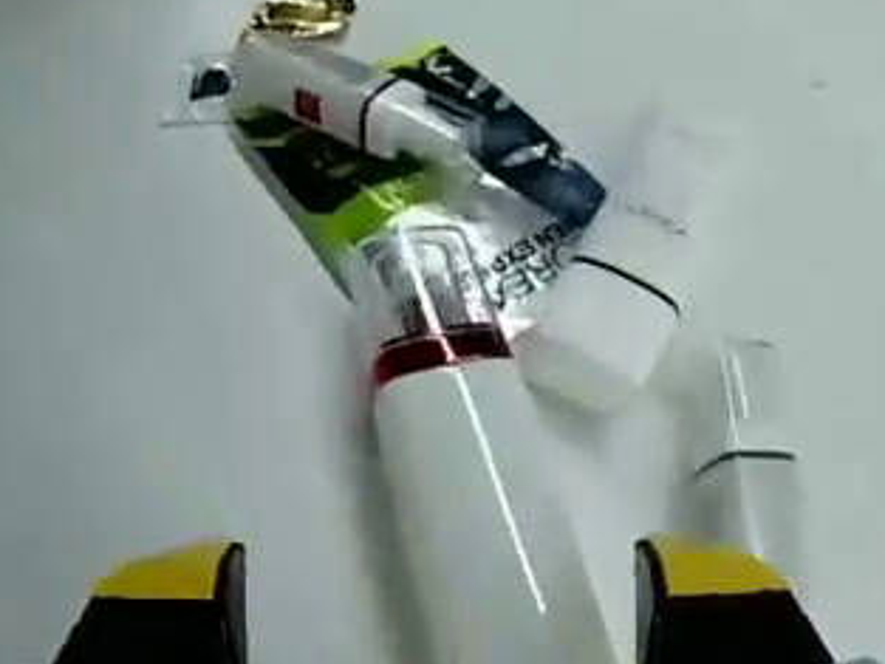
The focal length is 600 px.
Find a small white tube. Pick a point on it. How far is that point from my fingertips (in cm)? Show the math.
Where the fingertips would meet: at (488, 527), depth ≈ 12.8 cm
Small white tube: at (606, 326), depth ≈ 17.1 cm
Ahead = object depth - fingertip depth = 17.1 - 12.8 = 4.3 cm
Right of the fingertips ≈ 3.8 cm
Down from the fingertips ≈ -4.3 cm
Total distance = sqrt(ahead^2 + right^2 + down^2) = sqrt(4.3^2 + 3.8^2 + (-4.3)^2) = 7.2 cm
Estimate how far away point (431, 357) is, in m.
0.151
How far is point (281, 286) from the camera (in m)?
0.209
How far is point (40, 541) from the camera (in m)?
0.145
